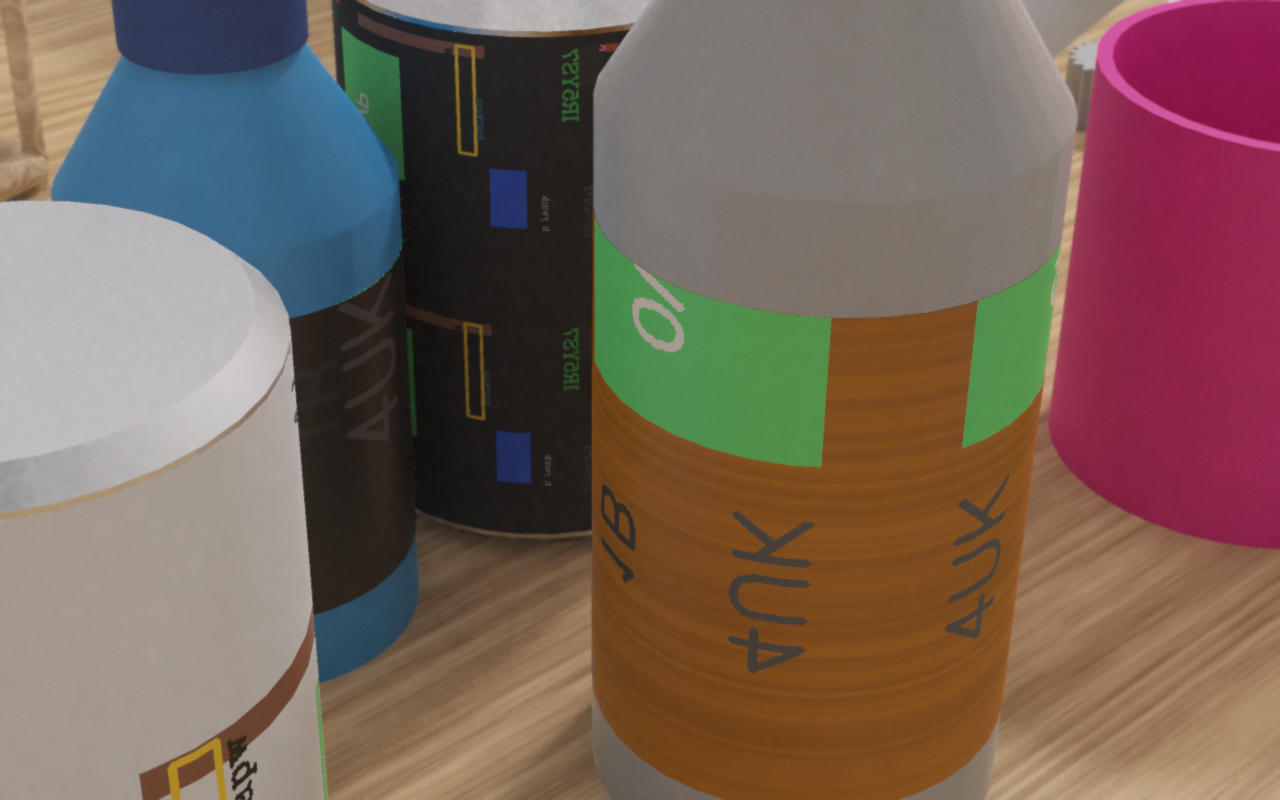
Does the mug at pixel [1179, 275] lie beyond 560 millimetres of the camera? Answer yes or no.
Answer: no
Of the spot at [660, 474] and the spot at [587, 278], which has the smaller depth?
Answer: the spot at [660, 474]
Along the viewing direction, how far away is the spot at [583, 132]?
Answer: 368 millimetres
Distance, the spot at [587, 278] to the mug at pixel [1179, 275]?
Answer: 109 millimetres
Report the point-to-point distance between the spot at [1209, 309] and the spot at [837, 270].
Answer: 139 millimetres
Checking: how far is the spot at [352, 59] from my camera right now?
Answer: 379 millimetres
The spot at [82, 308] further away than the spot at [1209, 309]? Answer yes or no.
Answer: no
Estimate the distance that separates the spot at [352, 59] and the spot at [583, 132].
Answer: 44 millimetres
